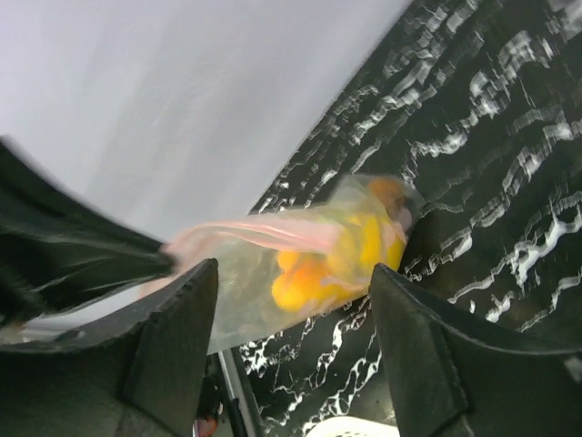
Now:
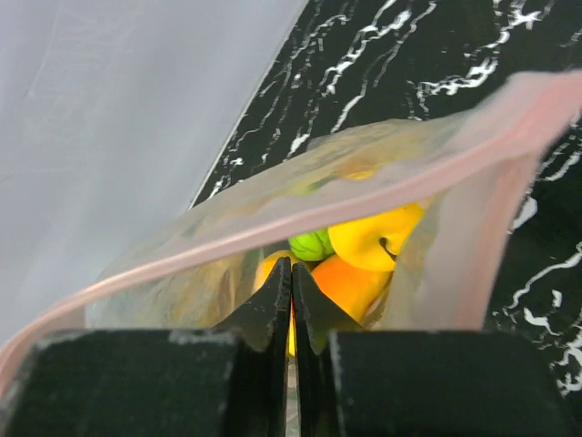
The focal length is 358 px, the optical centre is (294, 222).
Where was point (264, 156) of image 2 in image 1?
[304, 183]
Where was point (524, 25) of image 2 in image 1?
[488, 115]
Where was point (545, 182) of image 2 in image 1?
[480, 227]
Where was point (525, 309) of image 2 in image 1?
hidden
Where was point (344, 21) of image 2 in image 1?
[376, 93]
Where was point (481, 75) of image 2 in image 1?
[456, 146]
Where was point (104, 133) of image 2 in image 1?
[195, 152]
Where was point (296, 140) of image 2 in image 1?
[327, 175]
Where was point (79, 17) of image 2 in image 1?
[195, 76]
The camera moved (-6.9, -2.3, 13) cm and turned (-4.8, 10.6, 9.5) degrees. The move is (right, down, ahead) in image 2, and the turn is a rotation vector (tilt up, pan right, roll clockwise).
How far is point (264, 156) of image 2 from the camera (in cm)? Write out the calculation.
Match in image 1: (304, 183)
Lens distortion: small
With the camera's turn undone = (304, 183) rotated by (4.8, -10.6, -9.5) degrees = (228, 156)
Parallax in x = 228 - 264 = -36 px
Pixels from centre = 228 - 294 = -66 px
Depth = (focal length * move right - pixels from centre * move ahead) / parallax = (358 * (-6.9) - (-66) * 13) / (-36) = (-2470.2 - (-858)) / (-36) = -1612.2 / (-36) = 44.8 cm
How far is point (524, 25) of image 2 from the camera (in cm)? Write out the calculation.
Match in image 1: (488, 115)
Lens distortion: small
With the camera's turn undone = (488, 115) rotated by (4.8, -10.6, -9.5) degrees = (393, 66)
Parallax in x = 393 - 524 = -131 px
Pixels from centre = 393 - 294 = 99 px
Depth = (focal length * move right - pixels from centre * move ahead) / parallax = (358 * (-6.9) - 99 * 13) / (-131) = (-2470.2 - 1287) / (-131) = -3757.2 / (-131) = 28.7 cm
